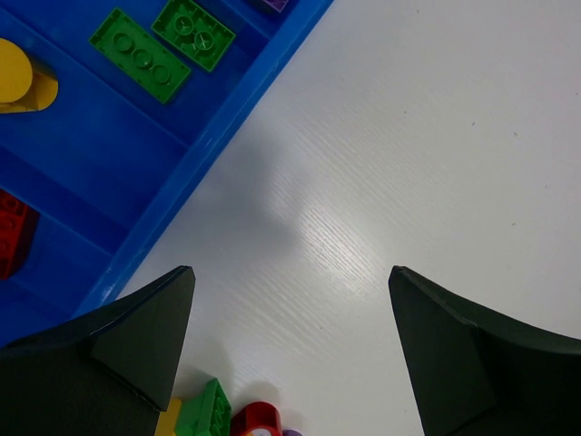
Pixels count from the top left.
(1) In pixel coordinates with the origin at the top-left and y increasing downward, which has the larger y value: the green brick @ x=204, y=415 or the green lego @ x=120, y=38?
Solution: the green brick
(2) Does nudging the yellow block @ x=29, y=85 toward the left edge of the picture mean closing in on the green lego @ x=120, y=38 sideways?
Solution: no
(3) If something is placed just right of the yellow block @ x=29, y=85 in the picture, is it on the side of the yellow block @ x=29, y=85 that faces the green lego @ x=120, y=38?
Solution: yes
(4) In a y-up frame laid over the photo, is the y component of the offset vector from the green lego @ x=120, y=38 toward the green brick @ x=204, y=415 positive or negative?
Solution: negative
